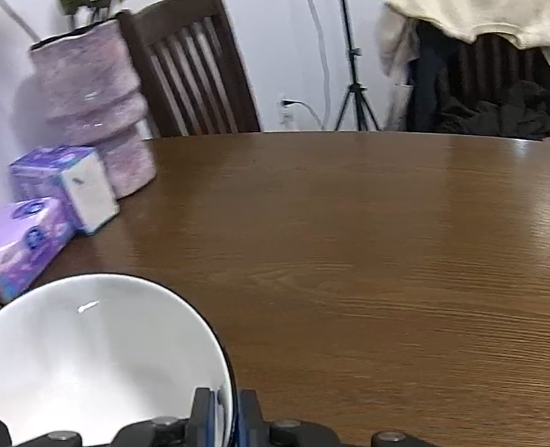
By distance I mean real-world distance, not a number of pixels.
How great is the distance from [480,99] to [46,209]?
121.1 cm

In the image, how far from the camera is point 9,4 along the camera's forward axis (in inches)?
22.61

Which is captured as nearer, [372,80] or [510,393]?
[510,393]

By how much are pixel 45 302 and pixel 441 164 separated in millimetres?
544

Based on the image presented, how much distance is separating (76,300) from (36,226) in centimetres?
40.1

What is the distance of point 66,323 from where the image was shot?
17.2 cm

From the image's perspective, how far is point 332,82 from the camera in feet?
5.814

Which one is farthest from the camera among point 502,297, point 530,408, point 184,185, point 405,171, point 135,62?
point 135,62

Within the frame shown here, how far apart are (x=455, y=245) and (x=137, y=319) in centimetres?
37.0

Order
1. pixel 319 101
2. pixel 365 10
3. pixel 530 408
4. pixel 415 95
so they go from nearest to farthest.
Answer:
pixel 530 408 → pixel 415 95 → pixel 365 10 → pixel 319 101

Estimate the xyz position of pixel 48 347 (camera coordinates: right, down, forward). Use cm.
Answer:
(-8.9, 4.8, 16.9)

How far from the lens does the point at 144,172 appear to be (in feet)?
2.195

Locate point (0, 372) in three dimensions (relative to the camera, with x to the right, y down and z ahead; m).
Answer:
(-0.105, 0.055, 0.156)

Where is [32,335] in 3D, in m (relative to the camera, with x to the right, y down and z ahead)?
(-0.095, 0.042, 0.166)

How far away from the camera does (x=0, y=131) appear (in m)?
0.587

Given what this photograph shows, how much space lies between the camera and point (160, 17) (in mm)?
908

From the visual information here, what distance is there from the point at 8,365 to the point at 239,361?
0.237 metres

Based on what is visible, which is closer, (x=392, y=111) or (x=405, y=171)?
(x=405, y=171)

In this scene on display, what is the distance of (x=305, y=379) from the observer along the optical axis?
1.149 feet

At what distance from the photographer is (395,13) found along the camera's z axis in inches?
46.68

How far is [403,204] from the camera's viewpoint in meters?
0.533

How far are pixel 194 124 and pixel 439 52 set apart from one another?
71.8 centimetres
